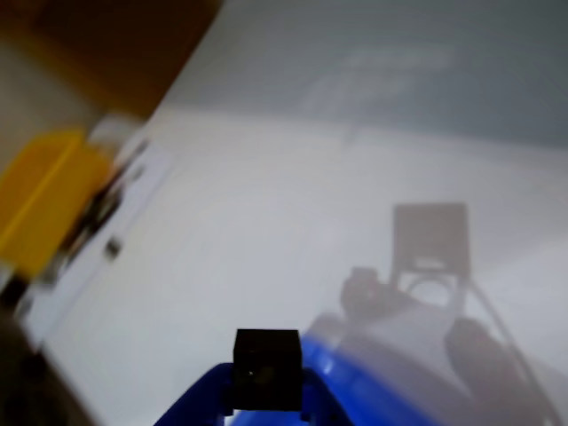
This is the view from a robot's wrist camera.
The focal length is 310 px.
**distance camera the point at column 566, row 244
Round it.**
Somewhere near 19 centimetres.

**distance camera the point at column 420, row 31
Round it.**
Somewhere near 27 centimetres.

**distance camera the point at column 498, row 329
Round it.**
Somewhere near 18 centimetres.

